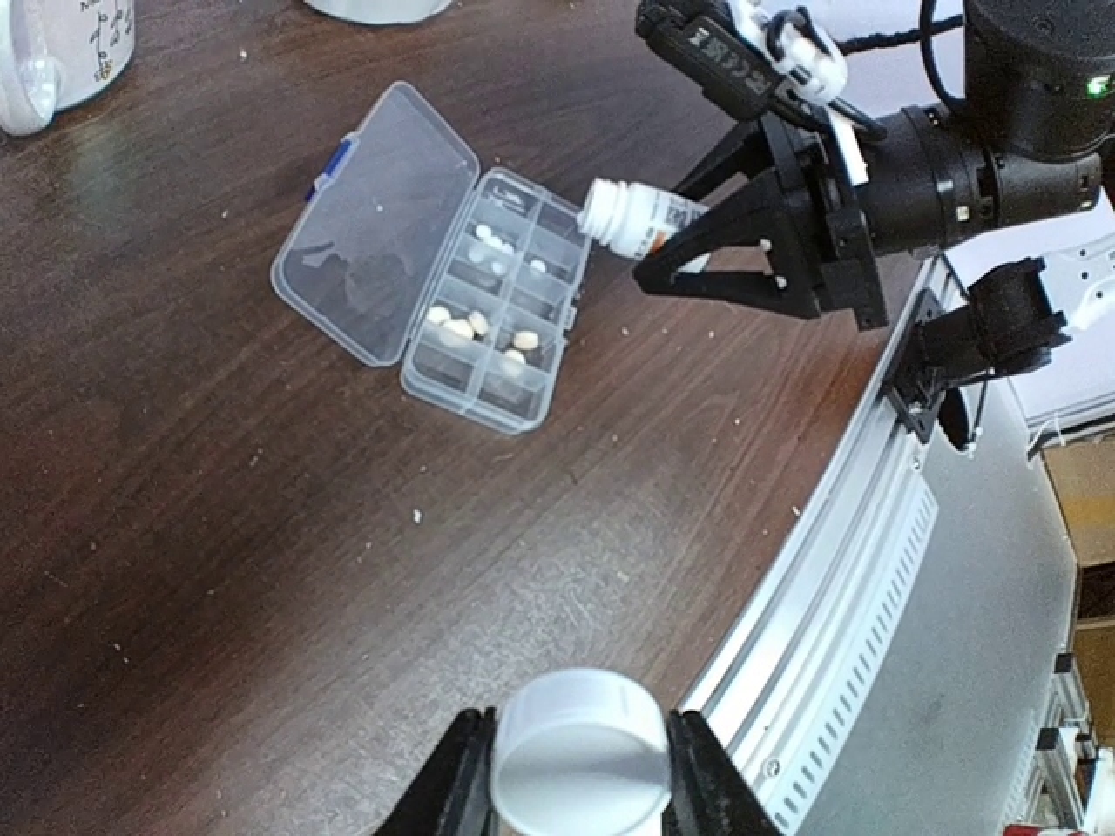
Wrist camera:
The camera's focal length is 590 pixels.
how far is the white bottle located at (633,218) from the camera along each axis (x right, y down, z forward)? give three numbers in millimeters. 25, -90, 232
